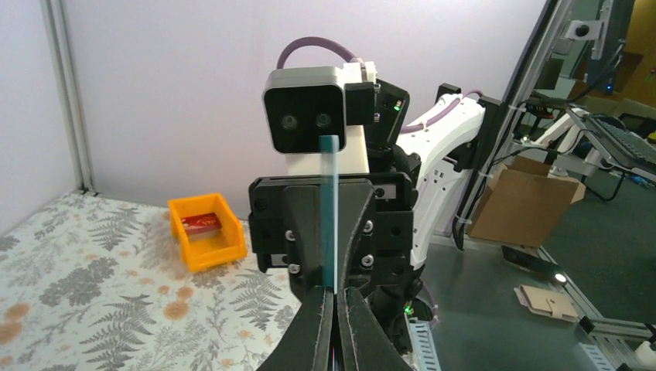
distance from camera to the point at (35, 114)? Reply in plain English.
The point at (35, 114) has a depth from the camera of 69.1 cm.

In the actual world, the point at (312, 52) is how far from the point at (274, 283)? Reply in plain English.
The 3D distance between the point at (312, 52) and the point at (274, 283) comes to 50.5 cm.

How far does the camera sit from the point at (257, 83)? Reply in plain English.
The point at (257, 83) is at a depth of 76.9 cm.

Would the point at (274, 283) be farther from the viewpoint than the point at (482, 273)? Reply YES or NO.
NO

